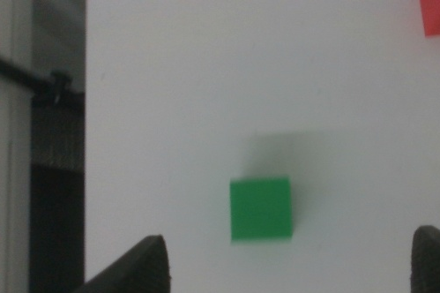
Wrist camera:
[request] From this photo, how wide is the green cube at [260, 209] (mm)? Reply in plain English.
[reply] Measured across, the green cube at [260, 209] comes to 49mm.
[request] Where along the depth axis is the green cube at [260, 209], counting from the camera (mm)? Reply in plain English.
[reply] The distance from the camera to the green cube at [260, 209] is 322mm.
